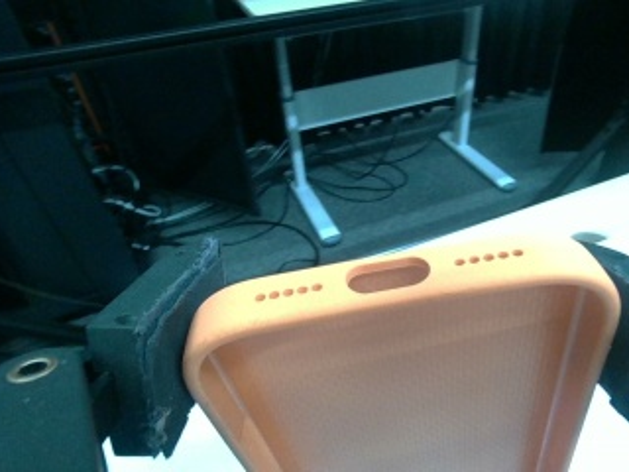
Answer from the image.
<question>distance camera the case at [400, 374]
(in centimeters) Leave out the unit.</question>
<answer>7.6</answer>
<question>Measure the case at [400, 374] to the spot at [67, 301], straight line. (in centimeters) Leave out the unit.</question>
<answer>133.7</answer>
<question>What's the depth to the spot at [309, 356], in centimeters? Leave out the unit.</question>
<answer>7.3</answer>
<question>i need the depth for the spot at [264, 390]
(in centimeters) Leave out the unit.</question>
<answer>7.9</answer>
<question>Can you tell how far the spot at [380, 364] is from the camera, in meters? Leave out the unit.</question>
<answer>0.074</answer>
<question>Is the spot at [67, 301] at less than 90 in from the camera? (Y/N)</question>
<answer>Y</answer>
